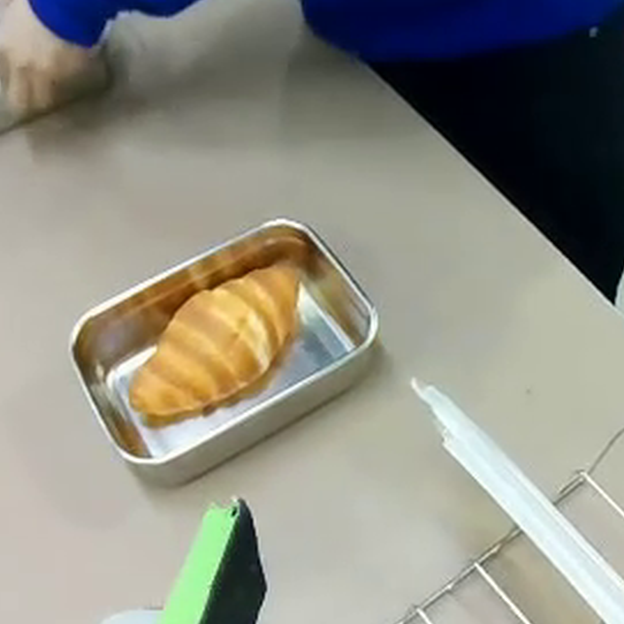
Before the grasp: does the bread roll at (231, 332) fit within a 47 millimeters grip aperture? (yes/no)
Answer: no
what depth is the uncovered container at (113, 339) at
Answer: 54.2 centimeters
